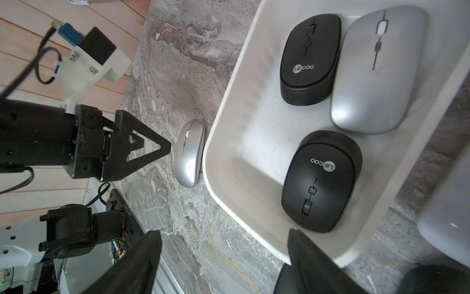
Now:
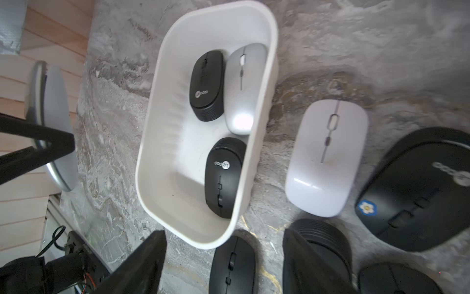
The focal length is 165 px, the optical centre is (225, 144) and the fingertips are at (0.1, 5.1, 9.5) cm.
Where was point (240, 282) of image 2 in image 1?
out of view
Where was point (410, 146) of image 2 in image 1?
out of view
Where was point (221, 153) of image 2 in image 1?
[325, 149]
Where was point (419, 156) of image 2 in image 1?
out of view
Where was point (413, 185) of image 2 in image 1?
out of view
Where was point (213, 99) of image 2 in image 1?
[321, 78]
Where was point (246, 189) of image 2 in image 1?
[368, 206]
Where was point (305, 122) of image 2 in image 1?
out of view
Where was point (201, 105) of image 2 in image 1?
[298, 84]
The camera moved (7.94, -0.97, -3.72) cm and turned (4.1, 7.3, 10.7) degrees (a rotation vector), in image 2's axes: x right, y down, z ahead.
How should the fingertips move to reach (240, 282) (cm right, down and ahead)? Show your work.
Match in image 1: out of view, so can't triangulate
Depth ≈ 18.8 cm
Right of the camera ≈ 1.7 cm
Down from the camera ≈ 14.7 cm
Offset = (right, down, depth) - fingertips = (1.7, 14.7, 18.8) - (0.1, 5.1, 9.5) = (1.6, 9.6, 9.3) cm
Would closing now pinch that exact spot? no
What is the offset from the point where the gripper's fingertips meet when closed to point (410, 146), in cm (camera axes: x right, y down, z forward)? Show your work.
Match in image 1: out of view, so can't triangulate
Depth ≈ 13.1 cm
Right of the camera = (x - centre x) · depth / focal length = (410 - 225) · 13.1 / 165 = 14.7 cm
Down from the camera = (y - centre y) · depth / focal length = (146 - 144) · 13.1 / 165 = 0.2 cm
Offset = (right, down, depth) - fingertips = (14.7, 0.2, 13.1) - (0.1, 5.1, 9.5) = (14.6, -4.9, 3.6) cm
Would closing now pinch that exact spot? no
